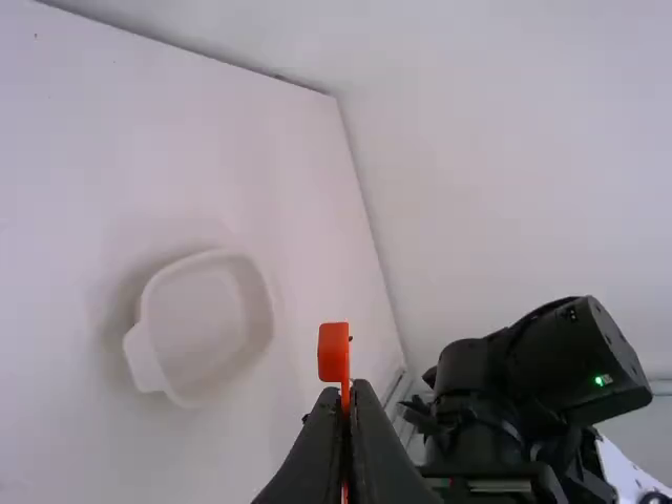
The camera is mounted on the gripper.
Operator: How far off is point x=268, y=344 from whoever took this picture in inches? Return JSON.
Robot: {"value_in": 20.3}
Operator: Quick check: how far is point x=268, y=344 from point x=645, y=423 in inches? Return JSON.
Robot: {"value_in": 32.5}
Operator: Could you check which is nearer to the camera, point x=295, y=105 or point x=149, y=242? Return JSON.
Robot: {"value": "point x=149, y=242"}
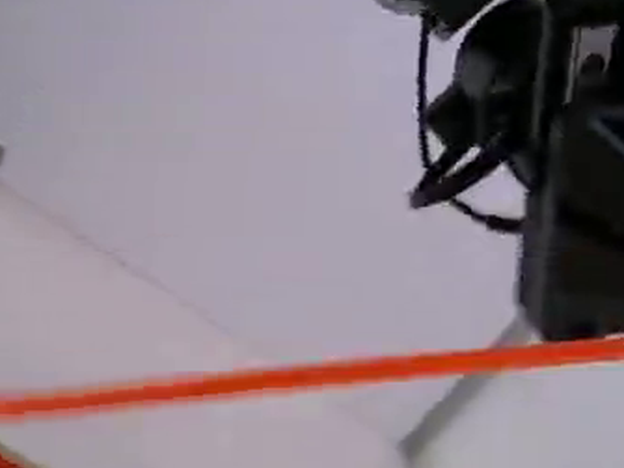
Operator: How far off is point x=583, y=265 from whoever took this picture in inches? Return JSON.
Robot: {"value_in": 7.7}
Operator: Quick check: how far is point x=552, y=439 from point x=606, y=150 in inches? Return JSON.
Robot: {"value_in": 25.3}
Operator: Could you check which is nearer to the camera, point x=606, y=150 or point x=552, y=439? Return JSON.
Robot: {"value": "point x=606, y=150"}
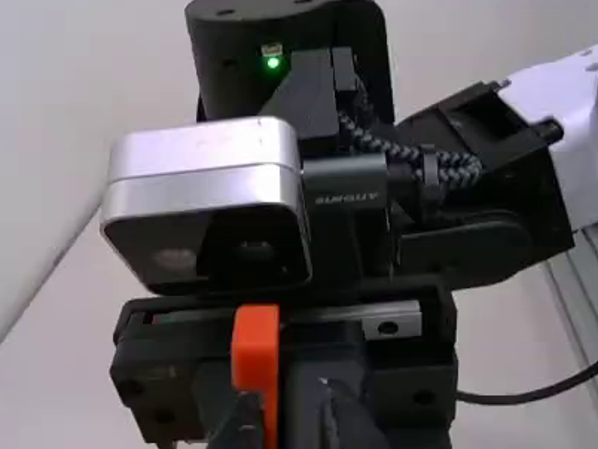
Operator: How far off is point x=558, y=293 from whoever took this picture in inches? Return JSON.
Robot: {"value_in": 29.2}
Operator: Quick check: how far is point x=558, y=293 from point x=350, y=204 in inches? Return JSON.
Robot: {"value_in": 27.3}
Operator: Could you check which is nearer to the camera, point x=299, y=8 or point x=18, y=119? Return JSON.
Robot: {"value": "point x=299, y=8"}
